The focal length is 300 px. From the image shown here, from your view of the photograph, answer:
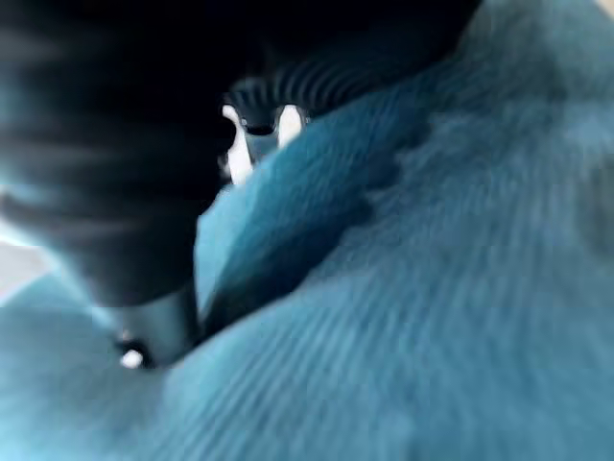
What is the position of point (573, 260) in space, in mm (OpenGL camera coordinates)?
(70, -4, -76)

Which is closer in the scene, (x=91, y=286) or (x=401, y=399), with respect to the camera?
(x=401, y=399)

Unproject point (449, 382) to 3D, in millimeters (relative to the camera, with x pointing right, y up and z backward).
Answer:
(35, -30, -67)

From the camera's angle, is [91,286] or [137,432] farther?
[91,286]

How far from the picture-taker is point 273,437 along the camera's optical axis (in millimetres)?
70

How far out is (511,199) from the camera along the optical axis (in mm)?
91

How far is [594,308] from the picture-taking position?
0.068m

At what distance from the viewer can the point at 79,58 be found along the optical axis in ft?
0.216

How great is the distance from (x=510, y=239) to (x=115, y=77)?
4.31 inches

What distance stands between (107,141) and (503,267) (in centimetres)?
10.8

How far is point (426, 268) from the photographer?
0.087 meters

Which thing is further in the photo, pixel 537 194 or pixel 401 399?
pixel 537 194

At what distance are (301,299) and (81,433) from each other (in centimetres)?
6.4

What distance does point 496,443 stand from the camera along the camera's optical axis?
0.057 metres

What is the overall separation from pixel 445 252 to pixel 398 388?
0.137ft

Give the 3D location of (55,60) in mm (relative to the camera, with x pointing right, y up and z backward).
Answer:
(-51, 40, -64)

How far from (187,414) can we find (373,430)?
1.94 inches

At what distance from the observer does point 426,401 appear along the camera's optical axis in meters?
0.066

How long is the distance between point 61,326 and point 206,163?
77 millimetres

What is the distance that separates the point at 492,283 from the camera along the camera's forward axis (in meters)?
0.078

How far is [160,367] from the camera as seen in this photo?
11.8cm
